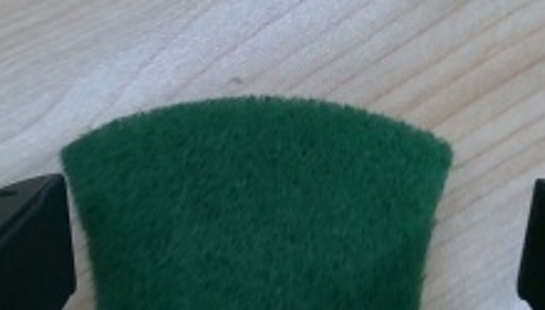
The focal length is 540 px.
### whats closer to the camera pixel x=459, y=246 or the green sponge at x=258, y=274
The green sponge at x=258, y=274.

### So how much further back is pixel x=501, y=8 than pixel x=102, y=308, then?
Around 0.042 m.

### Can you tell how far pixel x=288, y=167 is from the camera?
Around 0.101 m.

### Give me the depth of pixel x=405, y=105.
Around 0.135 m.

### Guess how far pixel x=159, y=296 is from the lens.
Around 0.096 m.

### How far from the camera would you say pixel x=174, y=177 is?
Around 0.100 m.

